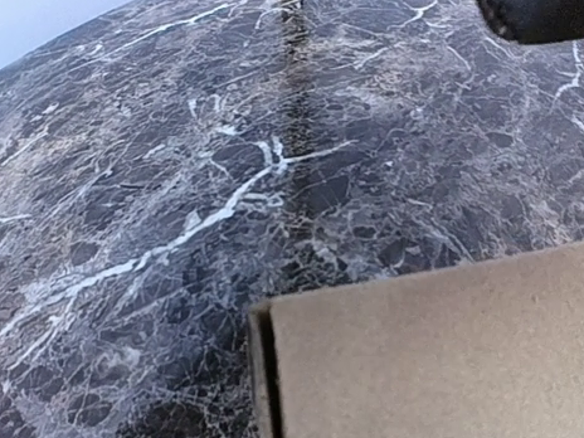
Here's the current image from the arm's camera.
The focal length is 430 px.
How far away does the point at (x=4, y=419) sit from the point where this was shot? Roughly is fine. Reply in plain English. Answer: Looking through the camera, the point at (x=4, y=419) is about 6 inches away.
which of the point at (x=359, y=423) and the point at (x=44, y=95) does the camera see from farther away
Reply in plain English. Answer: From the camera's viewpoint, the farther of the point at (x=359, y=423) and the point at (x=44, y=95) is the point at (x=44, y=95).
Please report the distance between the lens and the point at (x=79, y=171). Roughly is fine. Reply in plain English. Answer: Along the camera's viewing axis, the point at (x=79, y=171) is 10 inches out.
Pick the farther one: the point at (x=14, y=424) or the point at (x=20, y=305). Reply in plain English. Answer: Comparing how far the point at (x=14, y=424) and the point at (x=20, y=305) are from the camera, the farther is the point at (x=20, y=305).
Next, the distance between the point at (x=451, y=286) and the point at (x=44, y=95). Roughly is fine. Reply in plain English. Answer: As the crow flies, the point at (x=451, y=286) to the point at (x=44, y=95) is 15 inches.
